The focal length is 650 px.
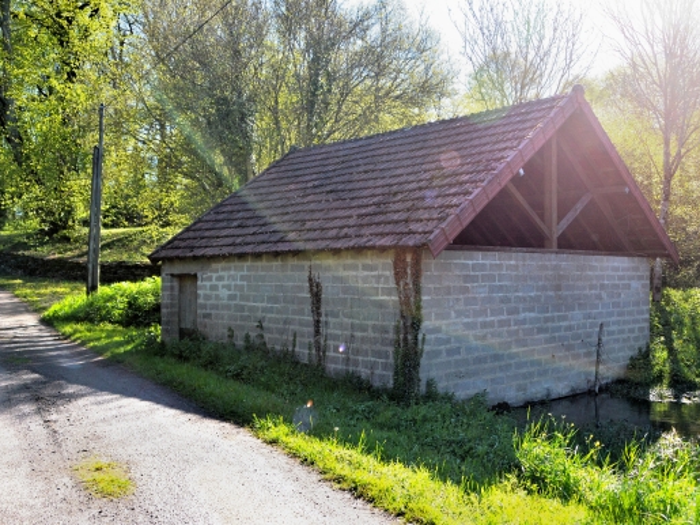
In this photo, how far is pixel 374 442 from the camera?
694 cm

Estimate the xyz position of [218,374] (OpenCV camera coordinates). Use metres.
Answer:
(-2.20, 1.87, 10.96)

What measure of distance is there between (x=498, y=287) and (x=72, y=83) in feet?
68.6

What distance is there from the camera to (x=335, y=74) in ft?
74.2

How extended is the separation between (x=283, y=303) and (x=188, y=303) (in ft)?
11.3

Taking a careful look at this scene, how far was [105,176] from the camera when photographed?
23.0 metres

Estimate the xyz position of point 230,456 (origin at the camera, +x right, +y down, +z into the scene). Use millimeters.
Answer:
(-1221, 1984, 6716)

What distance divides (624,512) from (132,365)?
9.60m

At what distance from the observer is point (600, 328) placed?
42.0ft

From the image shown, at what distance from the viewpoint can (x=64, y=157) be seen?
24.7m

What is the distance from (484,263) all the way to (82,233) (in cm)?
2703

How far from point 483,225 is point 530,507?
738 centimetres

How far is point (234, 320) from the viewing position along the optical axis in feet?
41.8

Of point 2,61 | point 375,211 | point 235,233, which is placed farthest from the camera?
point 2,61

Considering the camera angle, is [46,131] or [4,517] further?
[46,131]

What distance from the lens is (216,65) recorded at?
21250 mm

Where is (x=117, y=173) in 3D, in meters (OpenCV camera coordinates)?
(-7.97, -3.06, 22.74)

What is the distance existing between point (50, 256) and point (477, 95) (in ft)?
65.7

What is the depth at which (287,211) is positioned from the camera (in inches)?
499

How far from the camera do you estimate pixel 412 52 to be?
78.9 feet

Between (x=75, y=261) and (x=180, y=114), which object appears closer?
(x=180, y=114)

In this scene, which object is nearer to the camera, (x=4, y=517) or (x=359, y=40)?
(x=4, y=517)

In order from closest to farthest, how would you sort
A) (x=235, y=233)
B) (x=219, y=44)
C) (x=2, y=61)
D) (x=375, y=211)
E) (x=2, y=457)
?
(x=2, y=457) < (x=375, y=211) < (x=235, y=233) < (x=219, y=44) < (x=2, y=61)
